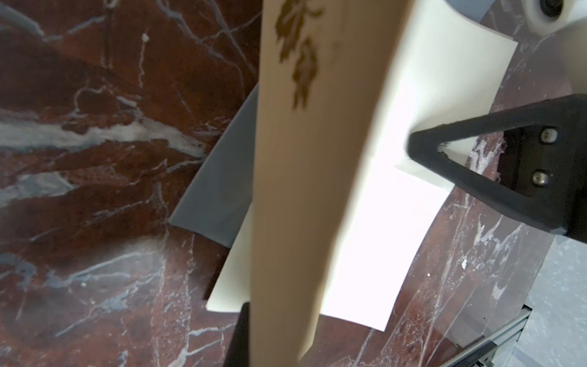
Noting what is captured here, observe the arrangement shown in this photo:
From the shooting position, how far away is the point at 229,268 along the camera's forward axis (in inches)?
5.42

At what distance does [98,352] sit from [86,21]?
116mm

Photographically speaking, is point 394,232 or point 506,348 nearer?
point 394,232

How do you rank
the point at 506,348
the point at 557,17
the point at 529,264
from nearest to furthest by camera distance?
the point at 557,17, the point at 529,264, the point at 506,348

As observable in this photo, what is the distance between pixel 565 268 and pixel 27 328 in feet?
2.83

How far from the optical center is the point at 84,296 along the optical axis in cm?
10.0

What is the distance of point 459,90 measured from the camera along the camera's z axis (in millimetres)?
184

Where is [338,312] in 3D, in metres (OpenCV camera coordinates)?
(0.029, 0.084, 0.210)

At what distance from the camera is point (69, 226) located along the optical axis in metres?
0.09

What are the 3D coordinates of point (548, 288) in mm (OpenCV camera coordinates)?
(530, 202, 678)

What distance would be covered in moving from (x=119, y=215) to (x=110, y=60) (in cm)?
5.1

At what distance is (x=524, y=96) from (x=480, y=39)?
0.14 meters

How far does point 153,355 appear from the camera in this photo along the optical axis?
0.421ft

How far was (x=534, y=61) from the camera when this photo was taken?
27.5cm

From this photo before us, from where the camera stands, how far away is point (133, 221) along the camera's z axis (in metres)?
0.10

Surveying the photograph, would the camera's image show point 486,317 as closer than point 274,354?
No

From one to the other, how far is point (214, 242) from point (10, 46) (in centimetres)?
9.5

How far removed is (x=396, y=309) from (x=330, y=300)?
103 millimetres

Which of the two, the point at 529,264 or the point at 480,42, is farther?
the point at 529,264

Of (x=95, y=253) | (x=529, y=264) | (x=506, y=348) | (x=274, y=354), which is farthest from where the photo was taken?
(x=506, y=348)

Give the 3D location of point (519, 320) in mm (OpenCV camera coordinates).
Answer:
(452, 257, 653)

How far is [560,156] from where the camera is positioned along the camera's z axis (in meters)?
0.16

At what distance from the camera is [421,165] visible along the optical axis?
18.3 centimetres
